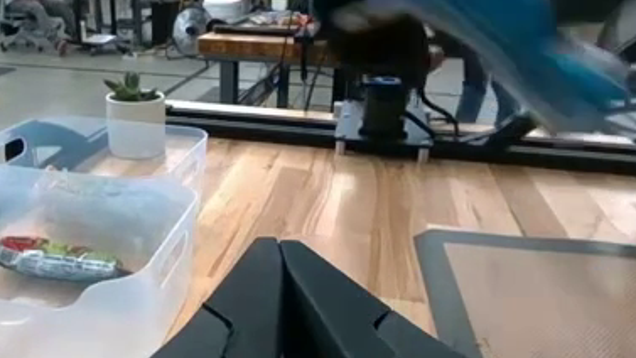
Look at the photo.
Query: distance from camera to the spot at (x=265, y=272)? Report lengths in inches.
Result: 3
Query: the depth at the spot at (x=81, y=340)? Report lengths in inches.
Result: 13
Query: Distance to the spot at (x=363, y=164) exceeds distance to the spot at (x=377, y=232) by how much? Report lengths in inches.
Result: 7
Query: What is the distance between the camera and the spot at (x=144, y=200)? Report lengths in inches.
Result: 17
